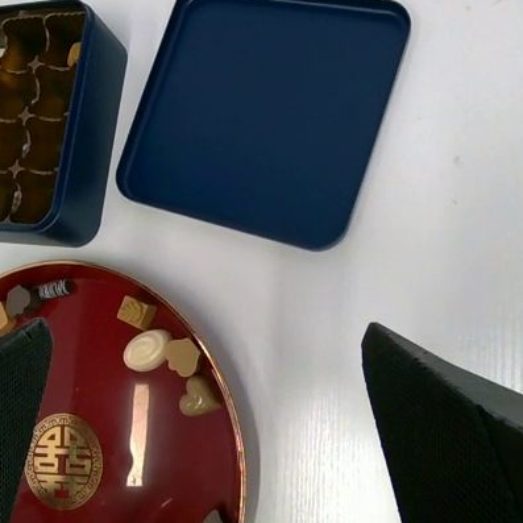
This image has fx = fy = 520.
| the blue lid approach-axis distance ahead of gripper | 249 mm |
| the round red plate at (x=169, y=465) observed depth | 362 mm |
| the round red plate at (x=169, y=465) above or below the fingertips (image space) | below |
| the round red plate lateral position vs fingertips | left: 29 mm |
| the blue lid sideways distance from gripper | right: 32 mm |
